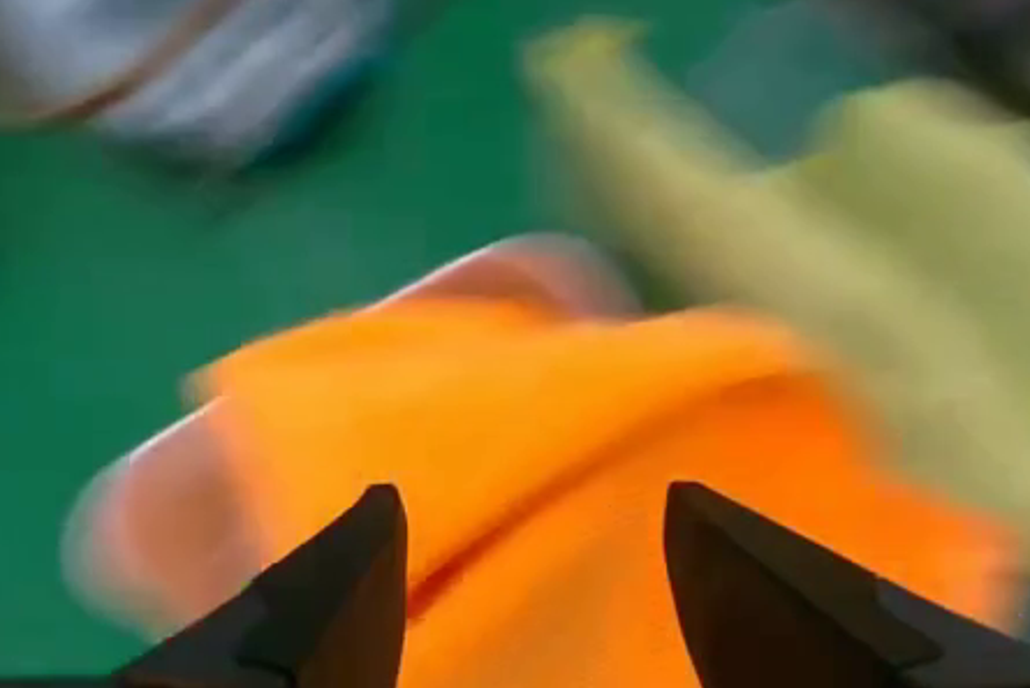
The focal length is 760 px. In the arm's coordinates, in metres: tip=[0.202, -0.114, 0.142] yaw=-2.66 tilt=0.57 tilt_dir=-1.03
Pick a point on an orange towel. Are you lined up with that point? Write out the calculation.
Orange towel: pixel (646, 499)
Spot straight below the gripper: (510, 552)
Offset right in the picture ≈ 0.027 m
Offset up in the picture ≈ 0.011 m
Picture right, in the arm's axes = (cos(yaw), sin(yaw)) = (cos(-2.66), sin(-2.66)) = (-0.886, -0.463)
Picture up, in the arm's axes = (-sin(yaw), cos(yaw)) = (0.463, -0.886)
Move = offset right × picture right + offset up × picture up = 0.027 × (-0.886, -0.463) + 0.011 × (0.463, -0.886) = (-0.019, -0.022) m
Goal = tip + move = (0.202, -0.114) + (-0.019, -0.022) = (0.183, -0.136) m
Distance to move = √((-0.019)² + (-0.022)²) = 0.029 m
Lined up (within 0.02 m)? 0.029 ≥ 0.02, so no
